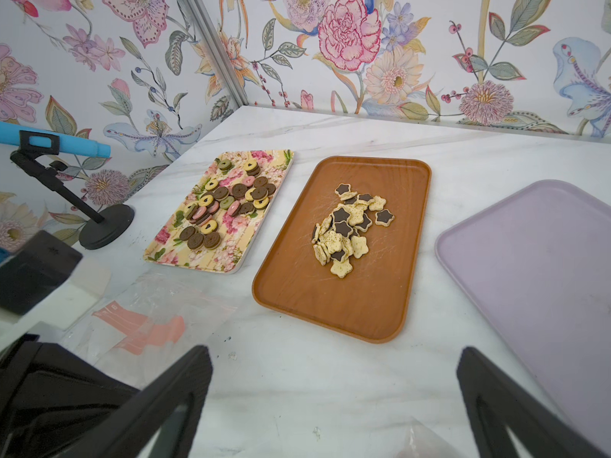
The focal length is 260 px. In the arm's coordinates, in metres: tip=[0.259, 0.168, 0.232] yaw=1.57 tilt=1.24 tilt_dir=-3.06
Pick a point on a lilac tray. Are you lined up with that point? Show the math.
Lilac tray: pixel (571, 296)
Going straight down, the gripper lands at: (385, 439)
Gap right in the picture ≈ 0.221 m
Gap up in the picture ≈ 0.113 m
Picture right, in the arm's axes = (cos(yaw), sin(yaw)) = (cos(1.57), sin(1.57)) = (0.001, 1.000)
Picture up, in the arm's axes = (-sin(yaw), cos(yaw)) = (-1.000, 0.001)
Move = gap right × picture right + gap up × picture up = 0.221 × (0.001, 1.000) + 0.113 × (-1.000, 0.001) = (-0.113, 0.221) m
Target = tip + move = (0.259, 0.168) + (-0.113, 0.221) = (0.146, 0.389) m
Length of the move = √((-0.113)² + 0.221²) = 0.248 m
Lined up (within 0.02 m)? 0.248 ≥ 0.02, so no
